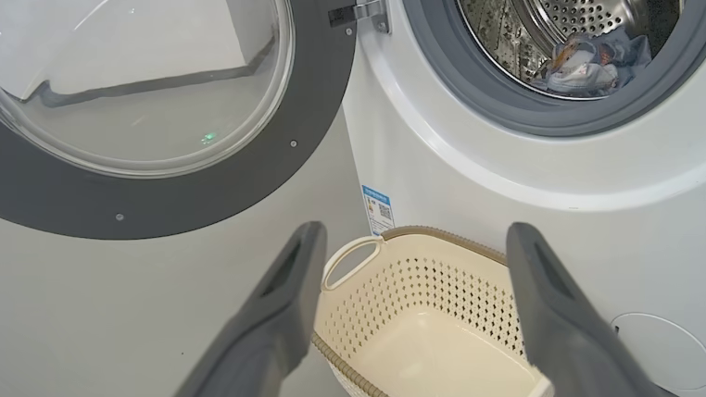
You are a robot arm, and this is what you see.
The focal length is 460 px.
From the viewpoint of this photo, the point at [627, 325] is 0.474 metres away.
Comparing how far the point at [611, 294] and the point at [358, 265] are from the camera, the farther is the point at [358, 265].
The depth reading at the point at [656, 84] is 0.344 metres.
